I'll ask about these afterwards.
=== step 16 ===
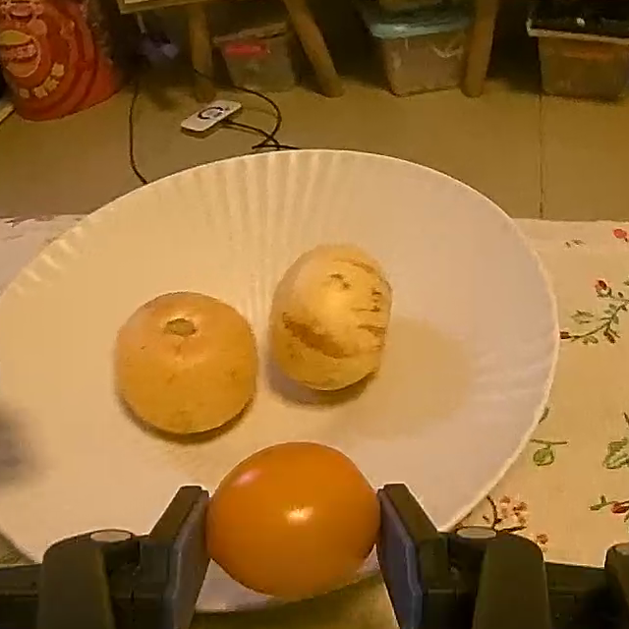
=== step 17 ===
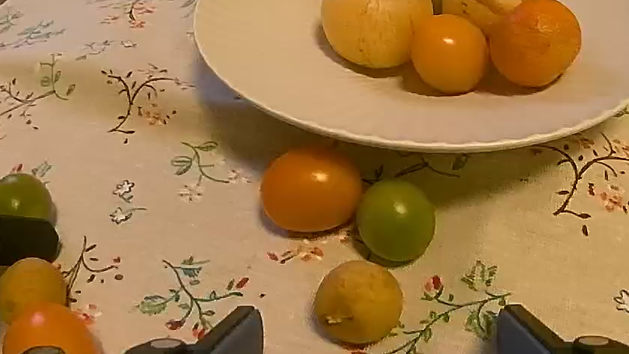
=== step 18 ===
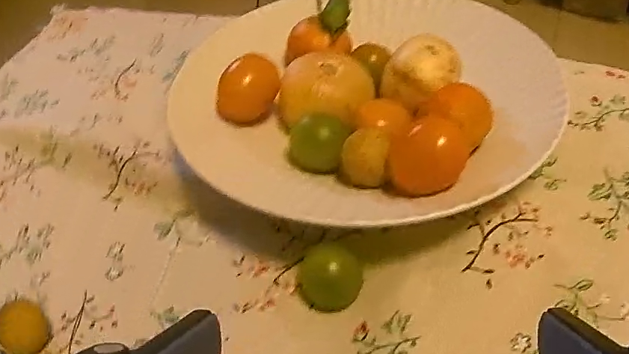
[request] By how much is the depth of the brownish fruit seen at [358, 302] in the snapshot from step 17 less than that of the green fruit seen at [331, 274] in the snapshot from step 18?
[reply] 7.0cm
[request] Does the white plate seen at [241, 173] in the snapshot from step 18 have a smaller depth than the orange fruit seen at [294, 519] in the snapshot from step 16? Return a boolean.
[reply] false
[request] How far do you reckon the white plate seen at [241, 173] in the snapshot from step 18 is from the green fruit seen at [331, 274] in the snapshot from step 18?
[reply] ~6.5cm
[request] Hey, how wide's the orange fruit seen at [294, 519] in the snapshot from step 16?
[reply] ~3.2cm
